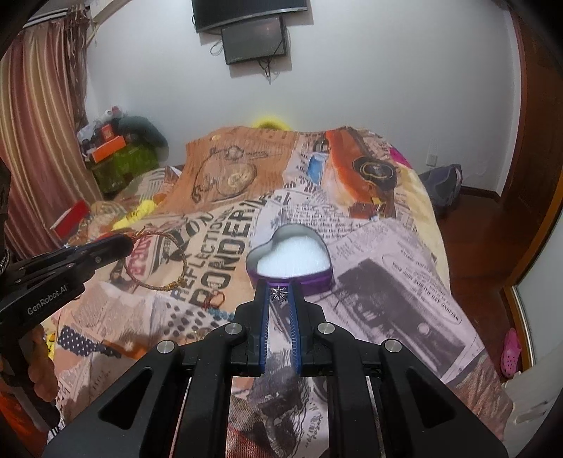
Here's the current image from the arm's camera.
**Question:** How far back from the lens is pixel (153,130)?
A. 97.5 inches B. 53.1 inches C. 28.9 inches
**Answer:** B

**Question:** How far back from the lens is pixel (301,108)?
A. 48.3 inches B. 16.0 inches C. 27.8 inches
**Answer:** A

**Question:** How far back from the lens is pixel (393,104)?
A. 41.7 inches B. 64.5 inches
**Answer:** A

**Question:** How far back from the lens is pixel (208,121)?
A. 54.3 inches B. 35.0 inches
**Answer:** A

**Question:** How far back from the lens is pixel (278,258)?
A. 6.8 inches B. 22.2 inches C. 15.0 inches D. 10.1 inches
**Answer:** D

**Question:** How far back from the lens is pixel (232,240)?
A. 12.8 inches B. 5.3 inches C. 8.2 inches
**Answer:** A

